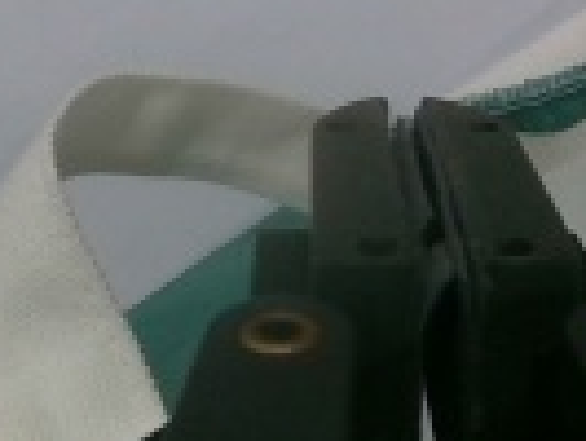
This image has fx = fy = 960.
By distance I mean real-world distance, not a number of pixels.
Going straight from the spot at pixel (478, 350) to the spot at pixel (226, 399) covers 2.4 cm.
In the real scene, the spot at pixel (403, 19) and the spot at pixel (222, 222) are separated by 7.3 cm, point to point.
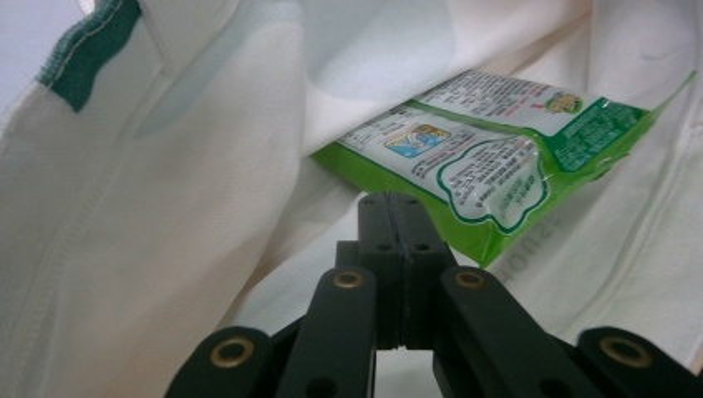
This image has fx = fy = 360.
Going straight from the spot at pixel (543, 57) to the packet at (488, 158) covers 13.6 cm.
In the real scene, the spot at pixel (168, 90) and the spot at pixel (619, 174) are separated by 19.9 cm, point to point.
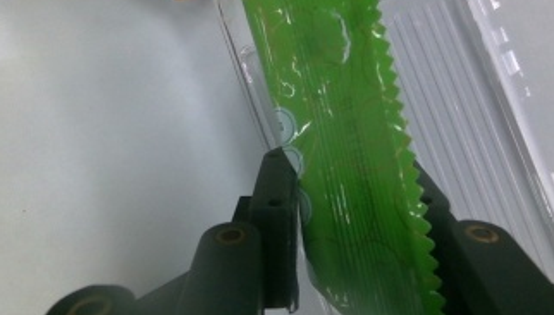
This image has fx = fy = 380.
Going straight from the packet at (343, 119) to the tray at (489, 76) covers 18.8 cm.
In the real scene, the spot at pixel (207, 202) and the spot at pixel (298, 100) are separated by 14.5 cm, point to point.
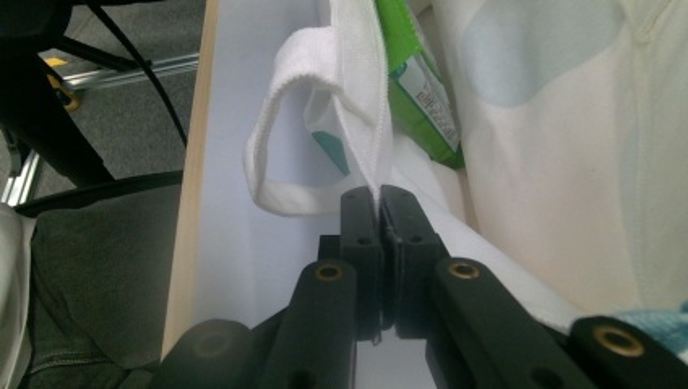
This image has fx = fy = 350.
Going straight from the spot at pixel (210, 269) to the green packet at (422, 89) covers 17.4 cm.
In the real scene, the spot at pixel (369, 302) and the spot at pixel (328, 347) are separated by 2.8 cm, point to point.
